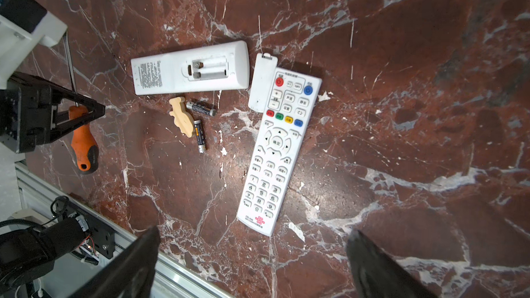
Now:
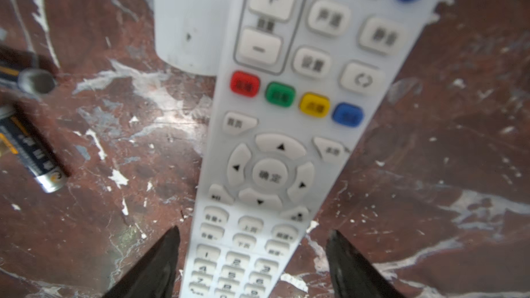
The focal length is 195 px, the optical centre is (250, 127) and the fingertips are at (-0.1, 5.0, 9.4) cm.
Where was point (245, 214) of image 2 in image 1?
[268, 160]
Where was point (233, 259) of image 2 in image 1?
[262, 183]
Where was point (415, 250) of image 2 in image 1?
[359, 210]
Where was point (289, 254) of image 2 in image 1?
[284, 184]
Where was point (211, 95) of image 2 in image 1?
[261, 118]
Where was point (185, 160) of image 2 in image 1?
[250, 144]
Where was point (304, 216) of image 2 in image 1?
[288, 161]
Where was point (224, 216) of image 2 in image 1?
[261, 159]
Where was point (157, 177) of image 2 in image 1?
[238, 152]
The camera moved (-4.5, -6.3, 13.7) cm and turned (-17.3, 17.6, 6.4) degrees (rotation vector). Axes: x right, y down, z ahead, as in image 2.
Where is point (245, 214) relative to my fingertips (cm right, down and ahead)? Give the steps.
Match in image 1: (268, 160)
Lens distortion: small
With the camera's turn undone = (268, 160) rotated by (17.3, -17.6, -6.4) degrees = (207, 102)
Disparity in y = 102 - 214 = -112 px
Pixels from centre = 102 - 127 = -25 px
Depth = (focal length * move down - pixels from centre * move ahead) / disparity = (195 * (-6.3) - (-25) * 13.7) / (-112) = (-1228.5 - (-342.5)) / (-112) = -886 / (-112) = 7.9 cm
Right of the camera: about -0.2 cm
Down from the camera: about 3.3 cm
From the fingertips = (right, down, depth) - fingertips = (-0.2, 3.3, 7.9) - (-0.1, 5.0, 9.4) = (-0.1, -1.7, -1.5) cm
Between the fingers? no
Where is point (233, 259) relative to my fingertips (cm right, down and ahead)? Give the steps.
Match in image 1: (262, 183)
Lens distortion: small
With the camera's turn undone = (262, 183) rotated by (17.3, -17.6, -6.4) degrees = (204, 125)
Disparity in y = 125 - 259 = -134 px
Pixels from centre = 125 - 127 = -2 px
Depth = (focal length * move down - pixels from centre * move ahead) / disparity = (195 * (-6.3) - (-2) * 13.7) / (-134) = (-1228.5 - (-27.4)) / (-134) = -1201.1 / (-134) = 9.0 cm
Right of the camera: about -0.8 cm
Down from the camera: about 5.7 cm
From the fingertips = (right, down, depth) - fingertips = (-0.8, 5.7, 9.0) - (-0.1, 5.0, 9.4) = (-0.7, 0.7, -0.4) cm
Between the fingers? yes
